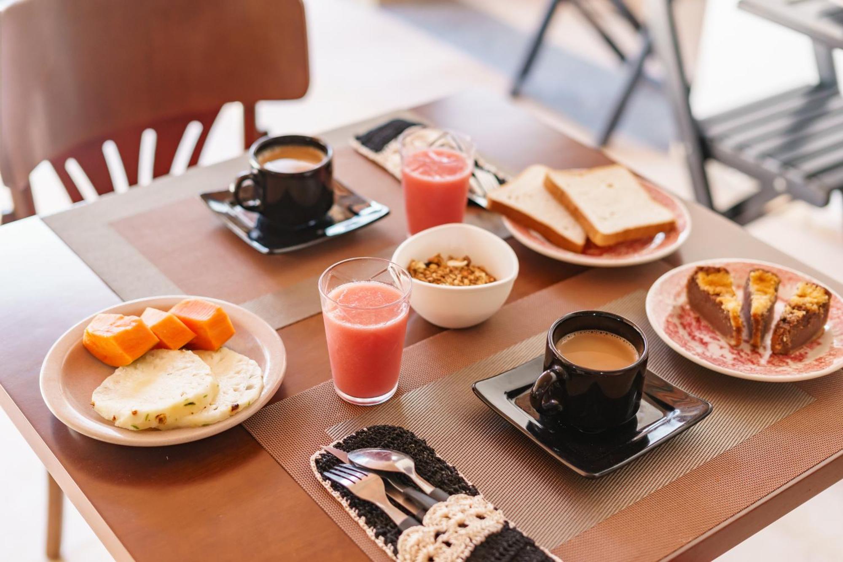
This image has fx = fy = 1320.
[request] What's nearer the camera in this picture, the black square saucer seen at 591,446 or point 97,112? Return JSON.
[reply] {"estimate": "black square saucer seen at 591,446"}
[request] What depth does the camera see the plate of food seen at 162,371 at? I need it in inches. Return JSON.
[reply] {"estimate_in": 38.4}
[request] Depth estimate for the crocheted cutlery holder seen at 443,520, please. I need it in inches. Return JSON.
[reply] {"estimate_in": 34.6}
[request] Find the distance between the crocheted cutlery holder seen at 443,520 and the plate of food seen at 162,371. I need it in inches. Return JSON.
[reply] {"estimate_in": 9.7}
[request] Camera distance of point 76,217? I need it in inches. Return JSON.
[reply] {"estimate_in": 47.9}
